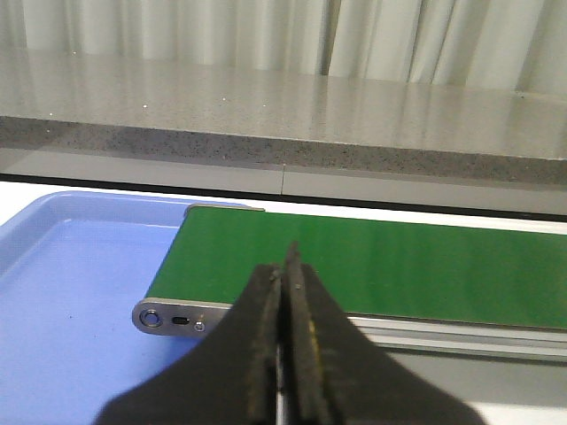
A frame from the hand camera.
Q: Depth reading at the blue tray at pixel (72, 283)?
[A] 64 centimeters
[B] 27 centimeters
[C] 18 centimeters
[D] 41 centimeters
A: [D]
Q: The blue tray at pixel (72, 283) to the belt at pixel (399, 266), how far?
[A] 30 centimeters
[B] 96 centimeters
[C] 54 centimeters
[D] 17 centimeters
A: [A]
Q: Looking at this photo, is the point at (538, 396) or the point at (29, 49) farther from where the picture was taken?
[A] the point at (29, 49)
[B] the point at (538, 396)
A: [A]
